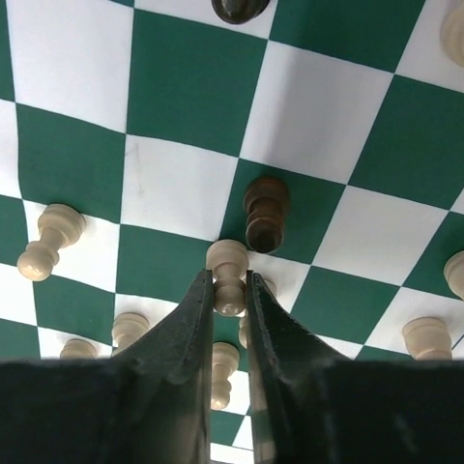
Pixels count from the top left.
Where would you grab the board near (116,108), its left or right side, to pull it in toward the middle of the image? right
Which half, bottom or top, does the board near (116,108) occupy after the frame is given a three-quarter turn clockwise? bottom
